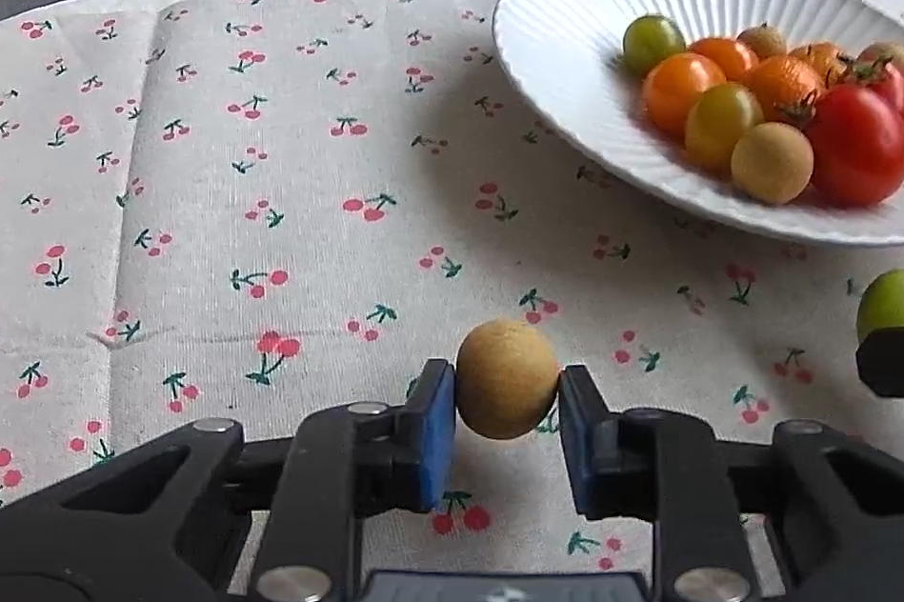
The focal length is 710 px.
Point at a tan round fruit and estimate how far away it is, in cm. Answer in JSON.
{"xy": [508, 366], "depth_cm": 14.3}
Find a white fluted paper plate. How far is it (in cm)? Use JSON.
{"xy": [561, 18], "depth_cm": 28.3}
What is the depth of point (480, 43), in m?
0.313
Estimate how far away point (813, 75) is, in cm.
24.3
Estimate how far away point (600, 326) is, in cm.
20.3
